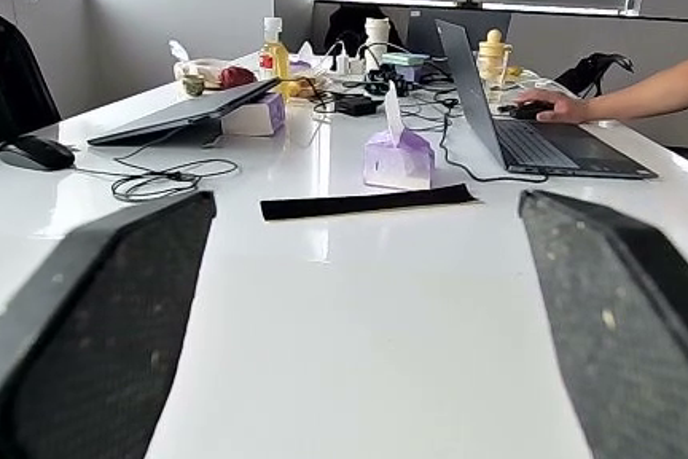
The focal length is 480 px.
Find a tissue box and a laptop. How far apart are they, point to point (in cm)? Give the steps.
Tissue box: at (257, 120), depth ≈ 85.6 cm
Laptop: at (203, 109), depth ≈ 79.2 cm
Difference across the image ≈ 7.3 cm
Depth difference = 85.6 − 79.2 = 6.4 cm
Straight-line distance = √(difference across the image² + depth difference²) = √(7.3² + 6.4²) = 9.7 cm
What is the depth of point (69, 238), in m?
0.073
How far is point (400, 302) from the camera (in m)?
0.424
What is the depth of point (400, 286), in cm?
44.8
